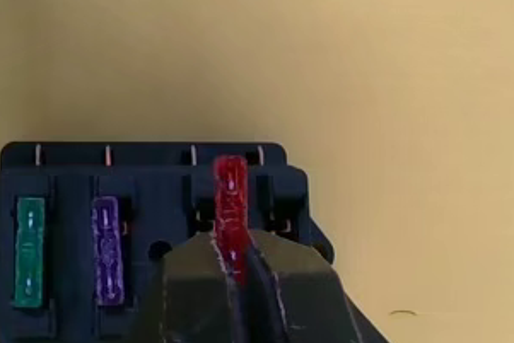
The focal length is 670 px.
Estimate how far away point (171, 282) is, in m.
0.08
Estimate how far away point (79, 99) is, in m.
0.15
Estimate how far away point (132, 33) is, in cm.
15.9
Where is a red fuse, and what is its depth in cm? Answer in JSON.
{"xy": [231, 169], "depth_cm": 10.6}
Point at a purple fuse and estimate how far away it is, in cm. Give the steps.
Position in the image: (106, 207)
Opposite edges: (105, 196), (111, 305)
Apparent span = sqrt((111 - 105)**2 + (305 - 196)**2) = 109 px
Real span ~ 2.1 cm
Distance = focal length * real span / apparent span = 670 * 2.1 / 109 = 12.9 cm
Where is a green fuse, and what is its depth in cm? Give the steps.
Position in the image: (29, 207)
Opposite edges: (28, 308), (31, 199)
Apparent span = sqrt((31 - 28)**2 + (308 - 199)**2) = 109 px
Real span ~ 2.1 cm
Distance = focal length * real span / apparent span = 670 * 2.1 / 109 = 12.9 cm
